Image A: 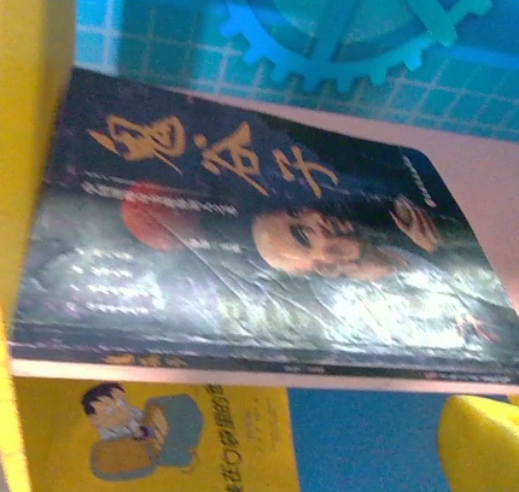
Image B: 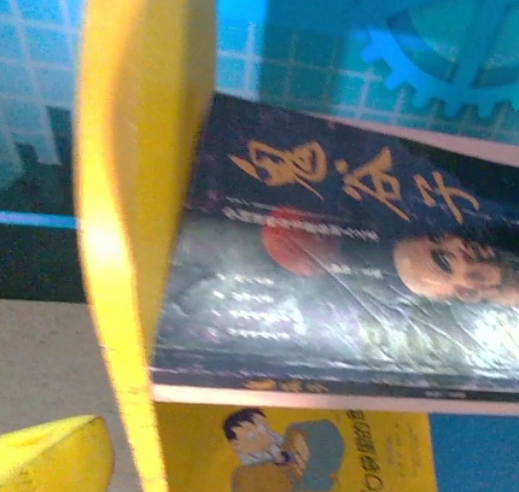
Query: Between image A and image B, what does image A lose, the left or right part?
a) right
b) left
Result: b
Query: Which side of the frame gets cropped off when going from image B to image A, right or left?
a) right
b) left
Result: b
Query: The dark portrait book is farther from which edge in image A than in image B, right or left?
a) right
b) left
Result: a
